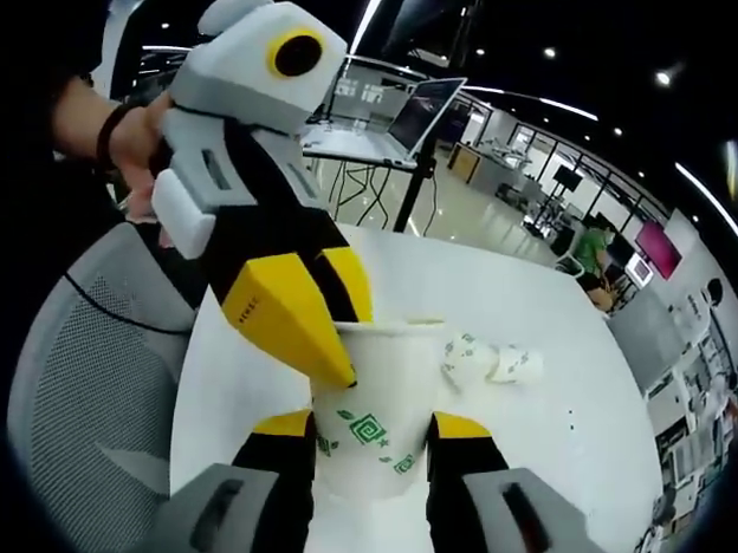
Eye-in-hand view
- measured depth of the cup at pixel (382, 422): 8 centimetres.
- the spot at (541, 143) distance to camera: 377 centimetres.
- distance camera to the spot at (323, 343): 7 centimetres.
- sensor-to-spot at (403, 267) distance: 47 centimetres.
- lens-to-spot at (364, 344) distance: 8 centimetres.
- the spot at (196, 421) or the spot at (441, 245) in front: The spot at (196, 421).
